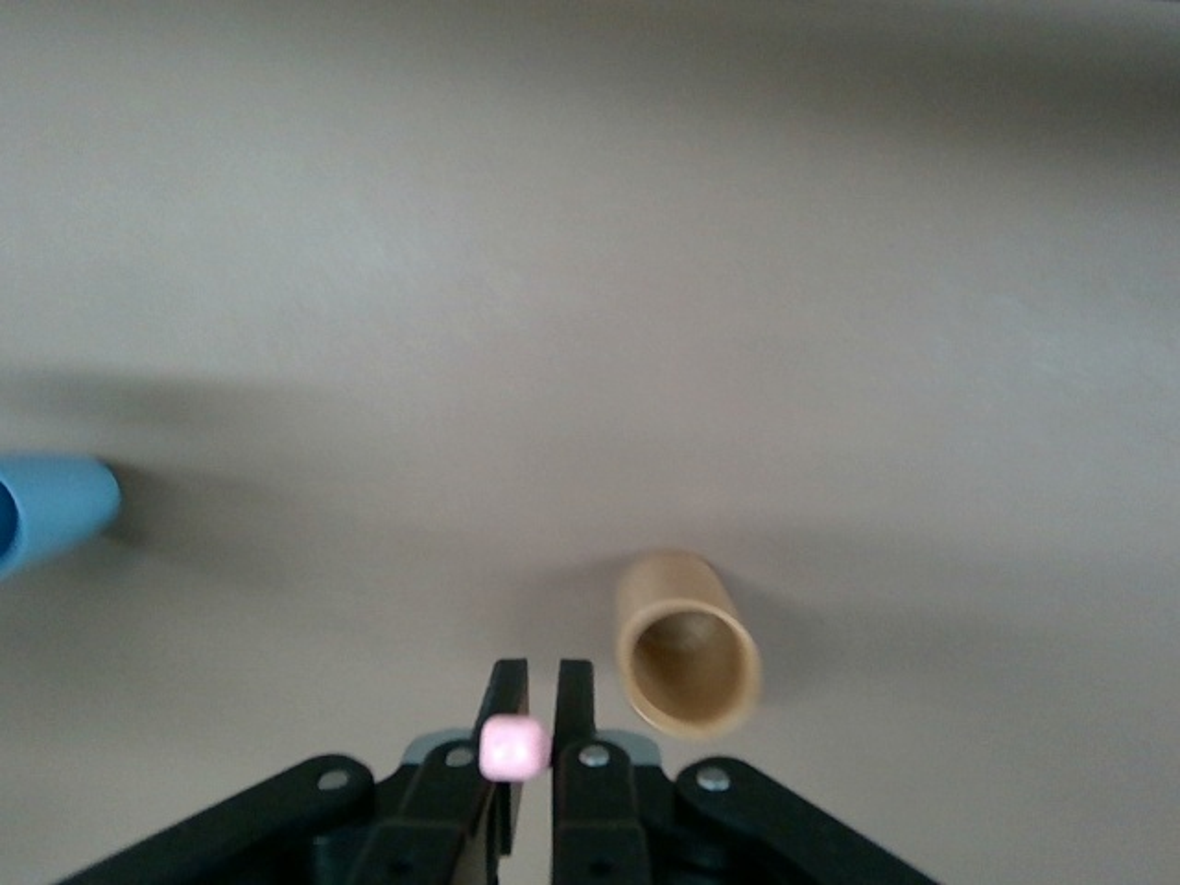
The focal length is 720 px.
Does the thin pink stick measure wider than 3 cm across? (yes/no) no
